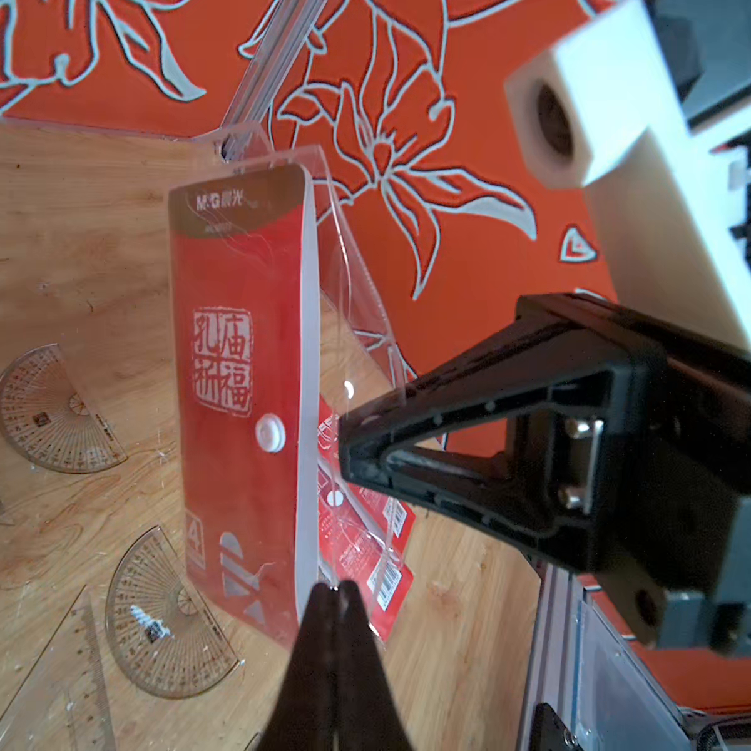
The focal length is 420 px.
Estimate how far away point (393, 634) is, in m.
0.36
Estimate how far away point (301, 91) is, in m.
0.59
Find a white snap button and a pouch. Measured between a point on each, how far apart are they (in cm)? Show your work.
White snap button: pixel (271, 435), depth ≈ 14.5 cm
Pouch: pixel (239, 390), depth ≈ 15.0 cm
Gap in the image plane ≈ 1.9 cm
Depth gap = 15.0 − 14.5 = 0.5 cm
Total distance = √(gap in the image plane² + depth gap²) = √(1.9² + 0.5²) = 2.0 cm
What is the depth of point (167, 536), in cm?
29.0
